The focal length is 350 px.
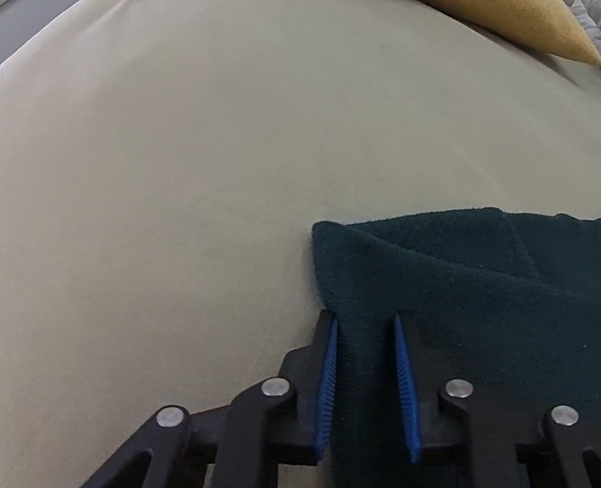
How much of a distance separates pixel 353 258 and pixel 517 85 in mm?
277

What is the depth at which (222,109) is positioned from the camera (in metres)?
0.17

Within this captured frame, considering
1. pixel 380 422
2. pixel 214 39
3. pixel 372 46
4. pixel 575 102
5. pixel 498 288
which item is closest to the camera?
pixel 380 422

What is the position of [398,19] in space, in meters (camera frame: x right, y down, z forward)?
(0.090, -0.228, 0.294)

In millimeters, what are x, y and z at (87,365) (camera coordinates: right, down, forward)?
(-73, 40, 98)

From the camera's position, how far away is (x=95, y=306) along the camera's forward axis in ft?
0.36

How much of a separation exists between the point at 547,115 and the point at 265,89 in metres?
0.24

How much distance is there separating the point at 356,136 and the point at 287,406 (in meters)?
0.14

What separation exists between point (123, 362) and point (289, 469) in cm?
6.2

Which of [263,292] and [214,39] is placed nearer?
[263,292]

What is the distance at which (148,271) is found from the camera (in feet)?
0.40

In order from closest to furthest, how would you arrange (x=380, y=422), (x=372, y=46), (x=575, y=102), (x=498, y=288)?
(x=380, y=422) < (x=498, y=288) < (x=372, y=46) < (x=575, y=102)

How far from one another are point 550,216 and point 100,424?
22.1 centimetres

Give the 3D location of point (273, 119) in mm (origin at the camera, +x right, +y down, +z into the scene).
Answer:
(-15, -64, 174)

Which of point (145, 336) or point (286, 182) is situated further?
point (286, 182)

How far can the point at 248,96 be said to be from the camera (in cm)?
18.2

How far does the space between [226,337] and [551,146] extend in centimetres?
25.8

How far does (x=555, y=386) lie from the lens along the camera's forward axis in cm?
10.0

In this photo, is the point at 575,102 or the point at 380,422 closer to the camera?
the point at 380,422

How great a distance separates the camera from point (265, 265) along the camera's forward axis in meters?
0.13

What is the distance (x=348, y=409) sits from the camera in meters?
0.10

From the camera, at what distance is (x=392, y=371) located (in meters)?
0.10

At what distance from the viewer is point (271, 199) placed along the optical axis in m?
0.14
